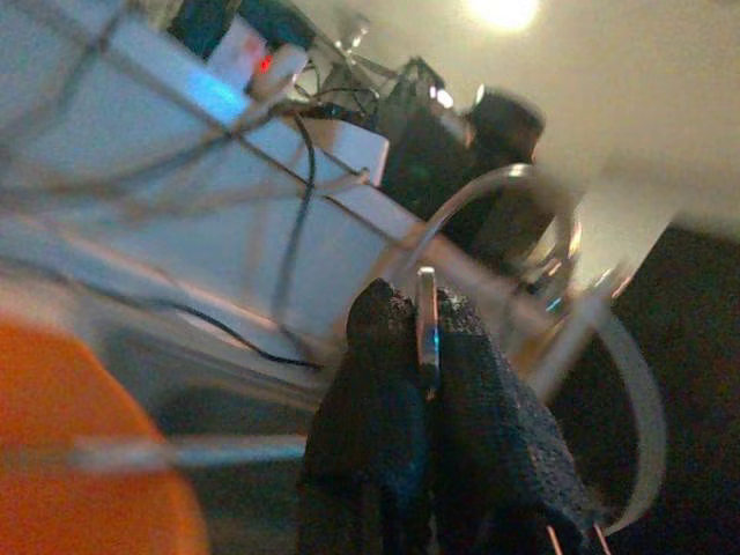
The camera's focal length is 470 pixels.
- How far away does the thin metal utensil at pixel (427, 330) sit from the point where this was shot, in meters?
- 0.074 m.
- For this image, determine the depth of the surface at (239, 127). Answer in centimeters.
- 44.5 cm.
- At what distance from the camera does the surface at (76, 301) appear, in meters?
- 0.426 m.
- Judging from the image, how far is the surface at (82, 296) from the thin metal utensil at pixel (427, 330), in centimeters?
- 45.7 cm.
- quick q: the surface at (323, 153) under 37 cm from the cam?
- No.
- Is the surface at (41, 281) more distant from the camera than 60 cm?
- No.
